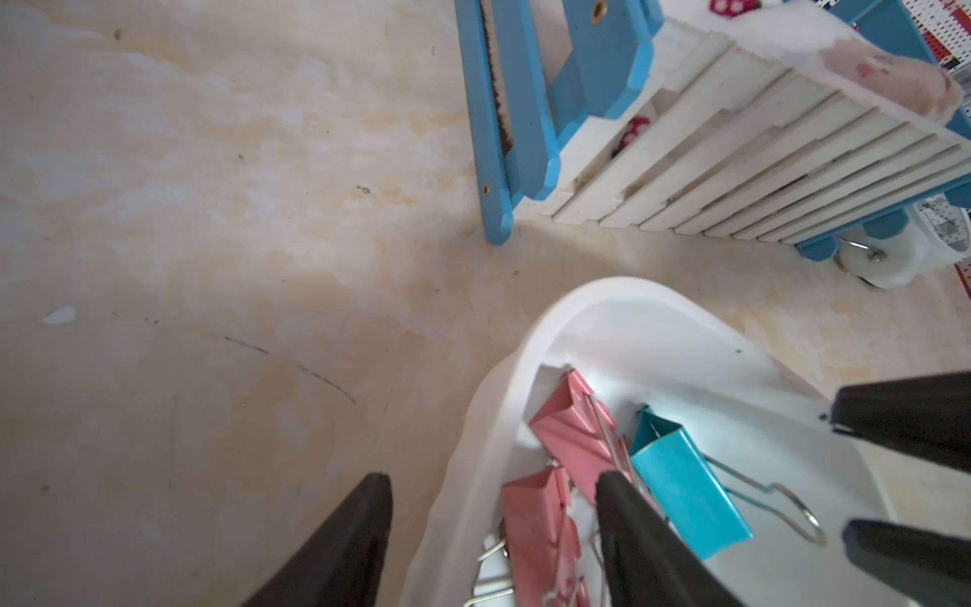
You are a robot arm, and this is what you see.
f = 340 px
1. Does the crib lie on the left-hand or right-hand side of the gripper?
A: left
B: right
B
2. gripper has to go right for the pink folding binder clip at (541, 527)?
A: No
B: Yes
B
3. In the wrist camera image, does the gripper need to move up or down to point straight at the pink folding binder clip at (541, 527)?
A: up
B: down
B
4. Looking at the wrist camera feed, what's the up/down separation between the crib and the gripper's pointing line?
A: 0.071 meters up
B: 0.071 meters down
A
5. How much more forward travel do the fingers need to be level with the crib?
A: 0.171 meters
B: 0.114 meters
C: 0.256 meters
B
